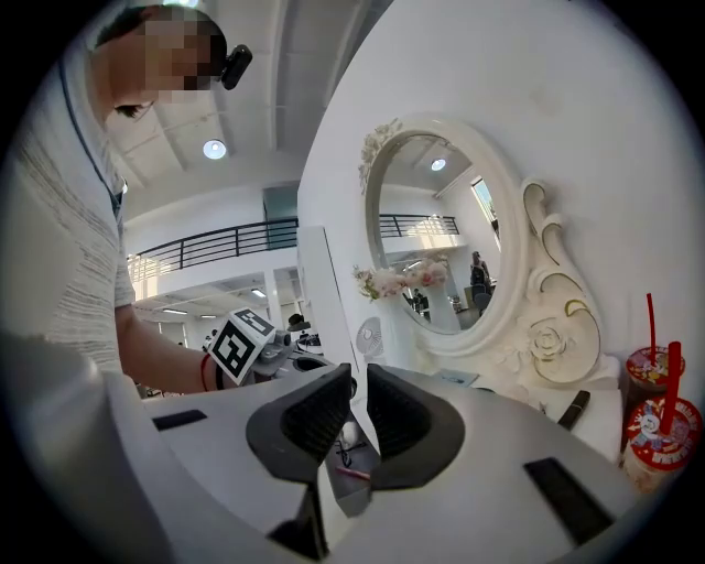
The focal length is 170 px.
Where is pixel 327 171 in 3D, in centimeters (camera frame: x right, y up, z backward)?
(-23.6, 90.2, -119.4)

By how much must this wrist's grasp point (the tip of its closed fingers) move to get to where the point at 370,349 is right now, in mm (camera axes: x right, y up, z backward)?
(56, -187, -457)

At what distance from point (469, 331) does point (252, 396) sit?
1.269 feet

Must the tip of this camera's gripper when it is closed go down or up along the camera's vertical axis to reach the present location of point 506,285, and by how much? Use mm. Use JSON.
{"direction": "up", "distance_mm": 47}

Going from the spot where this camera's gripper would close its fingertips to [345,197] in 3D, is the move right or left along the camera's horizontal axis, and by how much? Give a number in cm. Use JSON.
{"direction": "left", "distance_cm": 6.5}

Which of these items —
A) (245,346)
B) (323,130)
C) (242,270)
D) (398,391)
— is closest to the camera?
(398,391)

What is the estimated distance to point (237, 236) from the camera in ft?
11.461

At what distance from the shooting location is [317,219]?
5.816 feet

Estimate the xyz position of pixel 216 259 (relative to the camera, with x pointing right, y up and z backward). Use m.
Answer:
(-3.306, 0.538, -3.221)

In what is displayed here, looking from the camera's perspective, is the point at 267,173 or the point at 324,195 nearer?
the point at 324,195

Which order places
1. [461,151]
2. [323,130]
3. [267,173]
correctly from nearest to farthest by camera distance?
[461,151], [323,130], [267,173]

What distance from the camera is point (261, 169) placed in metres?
3.792

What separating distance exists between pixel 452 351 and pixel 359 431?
10.94 inches

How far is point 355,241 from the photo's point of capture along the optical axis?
38.13 inches

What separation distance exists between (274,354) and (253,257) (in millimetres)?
4049

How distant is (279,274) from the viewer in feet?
12.242

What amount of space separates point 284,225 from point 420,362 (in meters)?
4.463

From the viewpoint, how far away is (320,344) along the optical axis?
1.355 metres

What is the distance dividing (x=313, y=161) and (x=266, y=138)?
12.191 feet

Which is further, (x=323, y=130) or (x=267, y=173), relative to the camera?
(x=267, y=173)

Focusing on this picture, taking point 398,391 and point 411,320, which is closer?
point 398,391

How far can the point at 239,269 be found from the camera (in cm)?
333.1

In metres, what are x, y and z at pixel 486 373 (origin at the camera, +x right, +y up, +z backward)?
(0.283, -0.201, -0.281)

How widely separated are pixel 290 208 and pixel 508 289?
195.91 inches

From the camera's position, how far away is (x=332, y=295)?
1423 mm

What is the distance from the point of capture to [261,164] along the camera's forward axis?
147.89 inches

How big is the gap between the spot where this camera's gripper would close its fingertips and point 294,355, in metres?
0.170
